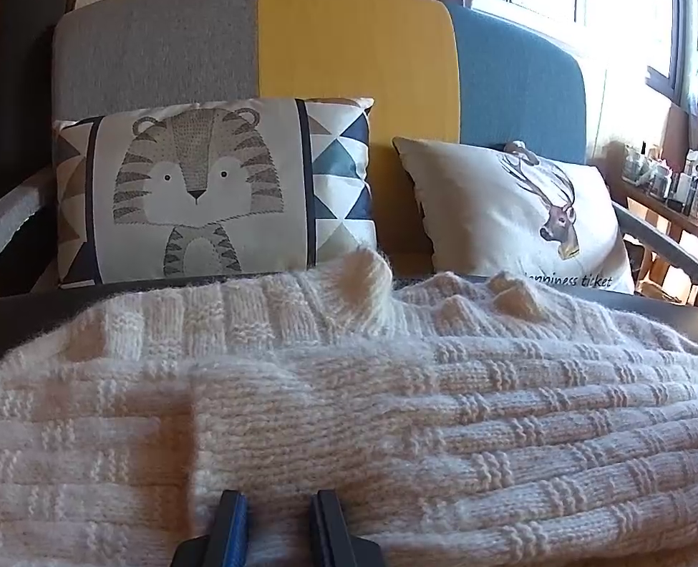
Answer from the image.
Depth-wise, which is further back, the spot at pixel x=2, y=393 or the spot at pixel x=109, y=249? Answer in a sentence. -> Of the spot at pixel x=2, y=393 and the spot at pixel x=109, y=249, the one sitting further away is the spot at pixel x=109, y=249.
distance the spot at pixel x=145, y=436 and the spot at pixel x=231, y=394
Answer in a sentence. -> The Euclidean distance from the spot at pixel x=145, y=436 to the spot at pixel x=231, y=394 measures 3.6 cm.
How far away does the spot at pixel x=116, y=217 sit from the point where this was shot? Answer in a sentence. -> From where the picture was taken, the spot at pixel x=116, y=217 is about 57.8 cm away.
Distance of the spot at pixel x=505, y=57 from camera < 51 cm? -> No.
Is it the spot at pixel x=231, y=394 or the spot at pixel x=286, y=217 that's farther from the camera? Answer in a sentence. -> Checking the spot at pixel x=231, y=394 against the spot at pixel x=286, y=217, the farther from the camera turns out to be the spot at pixel x=286, y=217.
